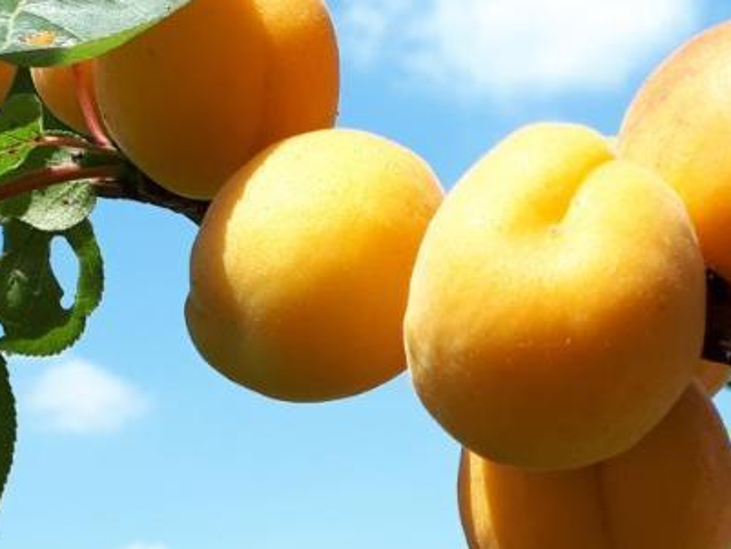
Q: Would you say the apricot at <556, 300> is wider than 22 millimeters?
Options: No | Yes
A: Yes
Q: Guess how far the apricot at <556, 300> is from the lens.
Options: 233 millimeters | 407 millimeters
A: 407 millimeters
